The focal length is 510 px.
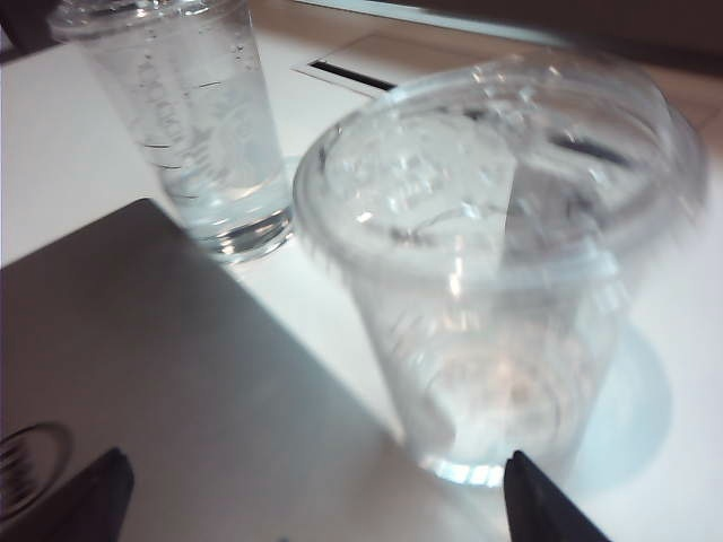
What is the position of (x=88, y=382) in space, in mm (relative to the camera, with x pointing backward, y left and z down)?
(-228, 123, 50)

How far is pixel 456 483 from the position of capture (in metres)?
0.167

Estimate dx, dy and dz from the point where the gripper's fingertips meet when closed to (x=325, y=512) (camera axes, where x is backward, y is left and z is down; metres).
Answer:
(-0.071, 0.005, 0.041)

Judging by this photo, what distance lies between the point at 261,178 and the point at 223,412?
139 millimetres

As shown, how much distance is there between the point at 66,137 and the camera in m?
0.513

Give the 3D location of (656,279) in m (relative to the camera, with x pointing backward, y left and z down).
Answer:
(-0.242, -0.135, 0.005)

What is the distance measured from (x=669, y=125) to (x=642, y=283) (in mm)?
156

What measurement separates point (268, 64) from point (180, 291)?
0.389 meters

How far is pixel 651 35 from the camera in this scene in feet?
1.277

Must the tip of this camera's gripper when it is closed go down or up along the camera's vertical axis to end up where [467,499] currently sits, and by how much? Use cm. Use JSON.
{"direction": "down", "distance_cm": 3.5}

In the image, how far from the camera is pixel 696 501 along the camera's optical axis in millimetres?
168

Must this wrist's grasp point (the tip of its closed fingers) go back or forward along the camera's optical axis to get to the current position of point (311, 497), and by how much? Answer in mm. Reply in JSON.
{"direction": "forward", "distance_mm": 76}

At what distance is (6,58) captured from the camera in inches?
32.56

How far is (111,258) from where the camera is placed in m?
0.301

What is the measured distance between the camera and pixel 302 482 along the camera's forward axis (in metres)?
0.176

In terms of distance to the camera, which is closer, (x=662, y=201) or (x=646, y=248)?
(x=646, y=248)

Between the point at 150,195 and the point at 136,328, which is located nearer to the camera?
the point at 136,328

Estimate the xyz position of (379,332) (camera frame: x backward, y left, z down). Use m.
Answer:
(-0.246, -0.005, 0.030)

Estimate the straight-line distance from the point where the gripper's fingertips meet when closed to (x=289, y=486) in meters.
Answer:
0.089

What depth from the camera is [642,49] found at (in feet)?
1.368

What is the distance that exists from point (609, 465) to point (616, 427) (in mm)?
16

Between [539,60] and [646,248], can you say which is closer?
[646,248]

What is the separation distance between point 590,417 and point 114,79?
25.0cm

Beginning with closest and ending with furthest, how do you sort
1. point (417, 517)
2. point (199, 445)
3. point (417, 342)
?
point (417, 517), point (199, 445), point (417, 342)

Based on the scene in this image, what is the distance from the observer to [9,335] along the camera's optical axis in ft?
0.860

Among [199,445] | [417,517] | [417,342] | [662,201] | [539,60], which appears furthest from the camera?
[539,60]

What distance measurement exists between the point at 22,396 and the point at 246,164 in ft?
0.498
